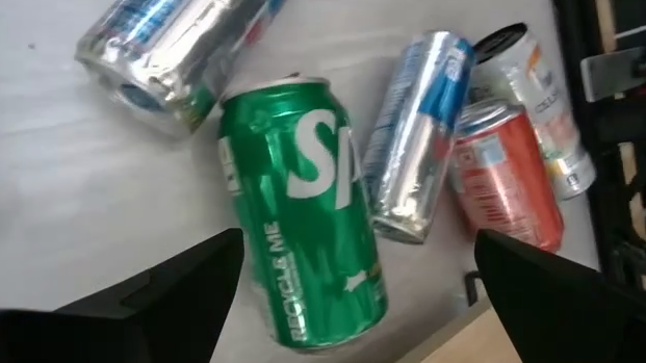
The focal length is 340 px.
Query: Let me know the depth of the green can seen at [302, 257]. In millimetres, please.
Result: 137 millimetres.
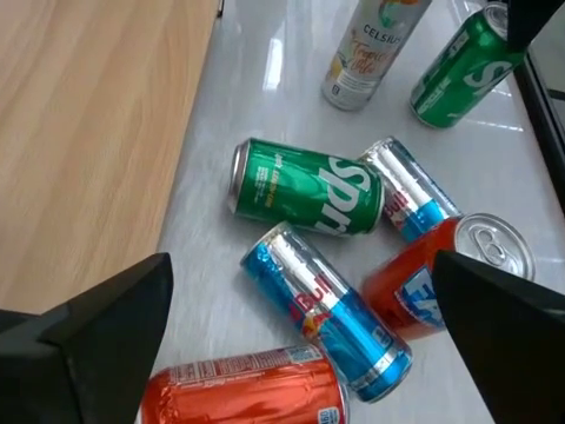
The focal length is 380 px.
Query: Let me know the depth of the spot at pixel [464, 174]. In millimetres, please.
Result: 433 millimetres.
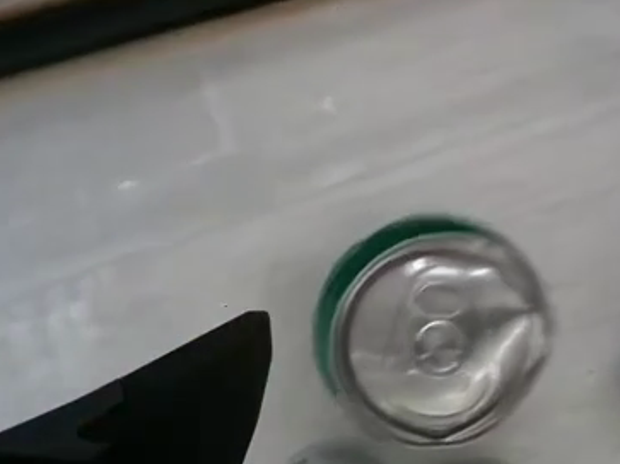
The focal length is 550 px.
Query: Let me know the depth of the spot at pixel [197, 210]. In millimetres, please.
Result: 252 millimetres.
